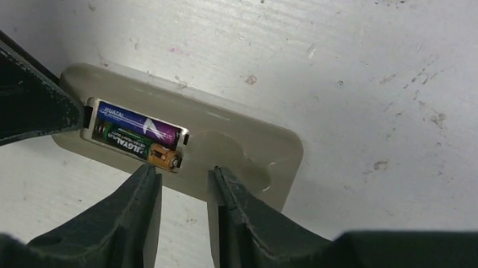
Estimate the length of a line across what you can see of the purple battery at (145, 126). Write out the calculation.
Physical span ~ 4.4 cm
Edge pixels: (98, 107), (177, 139)
Span in pixels = sqrt((177 - 98)**2 + (139 - 107)**2) = 85 px
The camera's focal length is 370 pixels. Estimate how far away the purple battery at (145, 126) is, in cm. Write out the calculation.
Depth = focal length * physical span / span in pixels = 370 * 4.4 / 85 = 19.2 cm
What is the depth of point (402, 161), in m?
0.180
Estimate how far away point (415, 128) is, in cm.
17.6
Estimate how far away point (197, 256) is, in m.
0.215
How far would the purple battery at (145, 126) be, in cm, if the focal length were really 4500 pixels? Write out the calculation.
Depth = focal length * physical span / span in pixels = 4500 * 4.4 / 85 = 232.9 cm
